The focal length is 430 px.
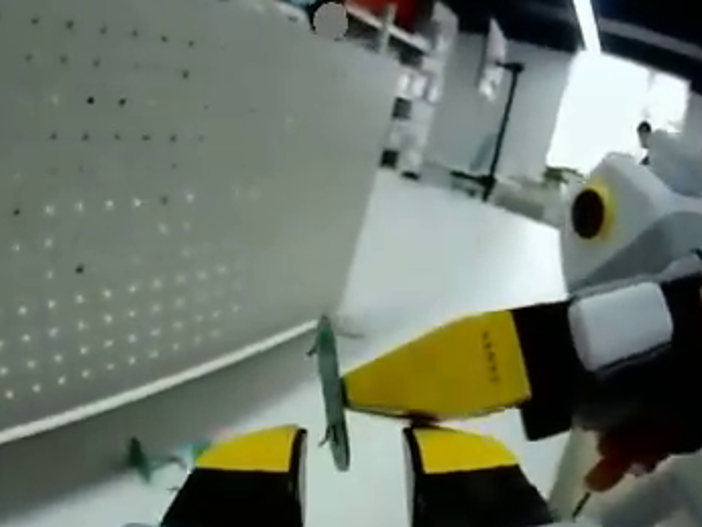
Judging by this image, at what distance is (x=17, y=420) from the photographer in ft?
0.90

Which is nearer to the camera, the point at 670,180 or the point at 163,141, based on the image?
the point at 670,180

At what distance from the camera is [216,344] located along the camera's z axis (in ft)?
1.50

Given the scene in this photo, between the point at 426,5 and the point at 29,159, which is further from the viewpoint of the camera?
the point at 426,5

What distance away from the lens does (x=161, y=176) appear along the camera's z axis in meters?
0.32

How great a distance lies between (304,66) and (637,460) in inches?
16.12

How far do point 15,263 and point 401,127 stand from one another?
14.898 ft

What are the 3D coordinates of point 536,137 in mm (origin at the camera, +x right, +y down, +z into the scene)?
(2272, -1502, 4789)

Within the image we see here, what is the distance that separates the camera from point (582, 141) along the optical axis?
449.4 centimetres

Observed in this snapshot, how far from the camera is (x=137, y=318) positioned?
1.163ft

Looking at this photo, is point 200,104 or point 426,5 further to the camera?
point 426,5

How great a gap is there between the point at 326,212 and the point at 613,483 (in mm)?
446

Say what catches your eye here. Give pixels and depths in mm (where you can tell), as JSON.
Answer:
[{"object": "green hook assembly", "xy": [330, 393]}, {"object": "white perforated mounting plate", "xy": [37, 214], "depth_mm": 242}]

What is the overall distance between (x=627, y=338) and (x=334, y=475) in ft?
1.09

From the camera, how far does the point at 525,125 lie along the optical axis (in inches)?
190.20

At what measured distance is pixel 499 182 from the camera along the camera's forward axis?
3.10m

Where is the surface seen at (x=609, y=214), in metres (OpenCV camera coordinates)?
(0.110, -0.019, 0.160)

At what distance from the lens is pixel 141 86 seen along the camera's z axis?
0.27m
